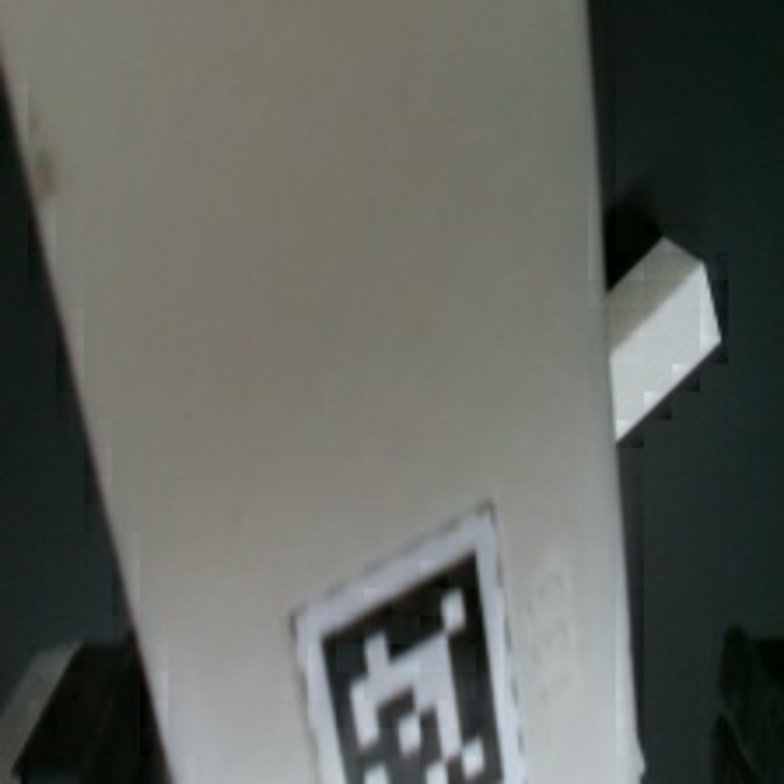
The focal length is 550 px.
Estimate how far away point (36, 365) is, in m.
0.227
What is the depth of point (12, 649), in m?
0.248
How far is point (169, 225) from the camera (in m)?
0.056
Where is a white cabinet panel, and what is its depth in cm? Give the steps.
Pixel: (316, 351)
Edge pixels: (81, 408), (608, 371)
Span in pixels = √((608 − 81)² + (408 − 371)²) = 528 px
Actual span ≈ 5.9 cm
Depth = focal length × actual span ÷ span in pixels = 550 × 5.9 ÷ 528 = 6.1 cm
